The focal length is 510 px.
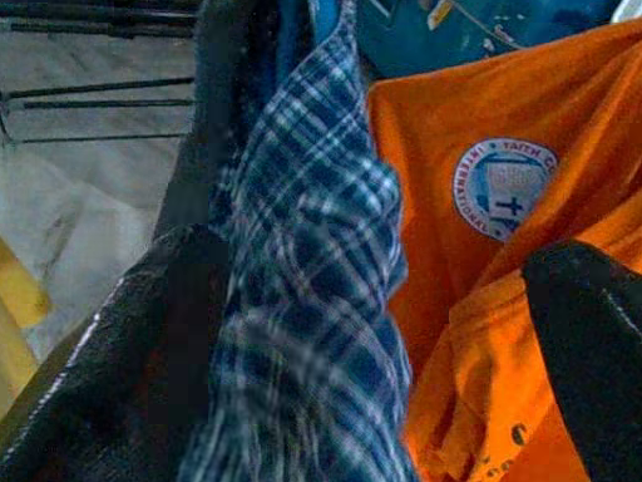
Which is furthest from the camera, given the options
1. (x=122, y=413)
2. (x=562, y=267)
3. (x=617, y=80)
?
(x=617, y=80)

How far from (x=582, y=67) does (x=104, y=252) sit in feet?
2.946

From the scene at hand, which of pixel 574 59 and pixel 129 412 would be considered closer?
pixel 129 412

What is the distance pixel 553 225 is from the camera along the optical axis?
295 mm

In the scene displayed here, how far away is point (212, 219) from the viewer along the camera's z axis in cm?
21.7

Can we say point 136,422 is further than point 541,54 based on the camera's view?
No

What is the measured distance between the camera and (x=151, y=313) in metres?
0.069

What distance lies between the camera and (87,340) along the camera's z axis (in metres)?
0.064

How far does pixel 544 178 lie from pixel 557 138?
25 millimetres

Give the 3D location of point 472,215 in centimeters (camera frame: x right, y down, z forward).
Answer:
(10.3, -1.8, 34.7)

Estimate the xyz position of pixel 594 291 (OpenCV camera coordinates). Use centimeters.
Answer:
(4.2, 0.8, 7.8)

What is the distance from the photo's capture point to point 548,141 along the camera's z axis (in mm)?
298

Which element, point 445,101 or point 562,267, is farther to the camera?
point 445,101

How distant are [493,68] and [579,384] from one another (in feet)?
0.821

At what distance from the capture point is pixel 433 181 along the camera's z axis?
35.8cm

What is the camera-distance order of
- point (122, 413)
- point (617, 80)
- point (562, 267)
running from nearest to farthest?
point (122, 413) → point (562, 267) → point (617, 80)

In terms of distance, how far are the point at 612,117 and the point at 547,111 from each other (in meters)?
0.038

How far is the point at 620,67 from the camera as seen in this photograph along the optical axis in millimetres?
252

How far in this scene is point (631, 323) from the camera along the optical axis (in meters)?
0.071

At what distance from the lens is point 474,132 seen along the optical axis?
0.325 meters

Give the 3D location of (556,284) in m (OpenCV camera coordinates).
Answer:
(0.042, 0.008, 0.090)

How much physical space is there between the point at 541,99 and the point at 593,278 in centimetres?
23.8
